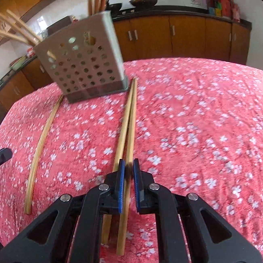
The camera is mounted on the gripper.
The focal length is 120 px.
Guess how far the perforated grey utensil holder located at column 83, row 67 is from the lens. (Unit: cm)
17.1 cm.
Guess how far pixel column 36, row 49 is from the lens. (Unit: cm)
Estimated at 12.3 cm.
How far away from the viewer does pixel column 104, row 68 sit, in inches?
I'd estimate 7.0 in.
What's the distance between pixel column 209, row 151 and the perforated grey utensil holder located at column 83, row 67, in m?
Close to 0.215 m.
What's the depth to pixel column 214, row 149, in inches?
It's about 4.8 in away.
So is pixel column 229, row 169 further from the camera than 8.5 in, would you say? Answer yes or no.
no
